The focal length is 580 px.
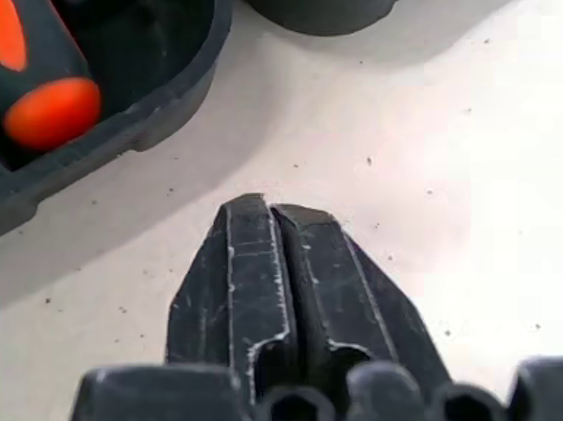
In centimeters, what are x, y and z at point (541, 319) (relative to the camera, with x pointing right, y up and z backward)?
(6.8, -2.8, -15.7)

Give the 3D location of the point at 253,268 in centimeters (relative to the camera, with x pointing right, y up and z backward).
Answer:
(-0.4, -0.7, -7.5)

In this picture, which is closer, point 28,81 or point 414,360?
point 414,360

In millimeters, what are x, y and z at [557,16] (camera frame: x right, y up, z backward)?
(86, 61, -187)

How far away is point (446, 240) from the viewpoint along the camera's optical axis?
159 mm

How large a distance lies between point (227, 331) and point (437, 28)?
141mm

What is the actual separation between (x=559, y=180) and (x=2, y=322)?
15.2 centimetres

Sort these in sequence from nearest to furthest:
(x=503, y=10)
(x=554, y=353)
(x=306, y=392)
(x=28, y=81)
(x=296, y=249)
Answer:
(x=306, y=392) → (x=296, y=249) → (x=28, y=81) → (x=554, y=353) → (x=503, y=10)

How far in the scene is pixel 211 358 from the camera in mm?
64

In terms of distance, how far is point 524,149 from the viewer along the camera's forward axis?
0.171 metres

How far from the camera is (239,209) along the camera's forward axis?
88mm

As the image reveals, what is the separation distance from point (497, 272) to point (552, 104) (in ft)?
0.183

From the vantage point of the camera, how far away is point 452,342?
0.494 ft

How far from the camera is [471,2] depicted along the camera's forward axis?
182 mm

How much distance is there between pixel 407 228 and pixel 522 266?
0.033m

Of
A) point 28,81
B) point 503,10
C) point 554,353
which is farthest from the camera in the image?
point 503,10

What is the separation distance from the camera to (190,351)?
65mm

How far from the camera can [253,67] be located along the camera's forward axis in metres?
0.162

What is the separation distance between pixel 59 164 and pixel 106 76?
4.2cm

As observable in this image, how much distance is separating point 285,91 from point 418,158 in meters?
0.041

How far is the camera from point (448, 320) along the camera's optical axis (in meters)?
0.152

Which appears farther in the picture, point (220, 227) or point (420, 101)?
point (420, 101)
